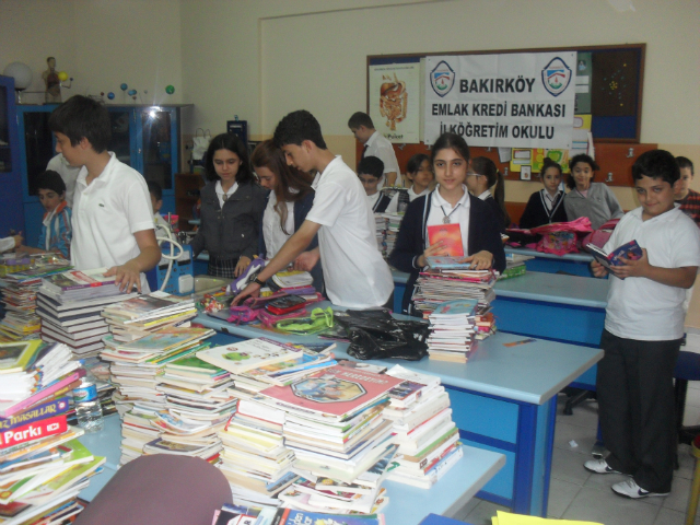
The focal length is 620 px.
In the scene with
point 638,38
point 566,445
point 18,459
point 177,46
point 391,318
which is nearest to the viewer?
point 18,459

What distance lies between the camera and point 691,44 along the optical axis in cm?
558

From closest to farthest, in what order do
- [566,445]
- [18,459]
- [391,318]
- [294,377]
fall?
[18,459], [294,377], [391,318], [566,445]

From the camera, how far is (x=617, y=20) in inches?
232

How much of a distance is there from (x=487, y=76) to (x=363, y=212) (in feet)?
14.7

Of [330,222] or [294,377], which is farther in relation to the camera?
[330,222]

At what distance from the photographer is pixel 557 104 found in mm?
6277

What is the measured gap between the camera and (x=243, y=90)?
8.55 m

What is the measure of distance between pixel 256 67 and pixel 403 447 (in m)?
7.68

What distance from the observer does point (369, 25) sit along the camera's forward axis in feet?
24.3

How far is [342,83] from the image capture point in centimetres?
776

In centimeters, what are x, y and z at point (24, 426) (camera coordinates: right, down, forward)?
(-69, 35, 131)

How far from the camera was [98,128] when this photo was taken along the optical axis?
2369 millimetres

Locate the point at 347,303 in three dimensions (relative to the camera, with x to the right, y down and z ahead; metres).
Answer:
(-0.01, 0.19, 2.91)

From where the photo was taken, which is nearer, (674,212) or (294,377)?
(294,377)

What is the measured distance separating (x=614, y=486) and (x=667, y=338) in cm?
80

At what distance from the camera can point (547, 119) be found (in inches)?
250

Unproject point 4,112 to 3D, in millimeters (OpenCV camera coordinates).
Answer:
(-3990, -1739, 7145)

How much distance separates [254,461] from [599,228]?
4.46m

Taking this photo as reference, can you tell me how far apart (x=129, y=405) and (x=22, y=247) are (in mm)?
2227

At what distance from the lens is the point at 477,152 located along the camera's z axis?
6.86 meters

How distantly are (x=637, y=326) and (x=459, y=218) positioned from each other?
913 millimetres

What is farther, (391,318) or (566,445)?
(566,445)
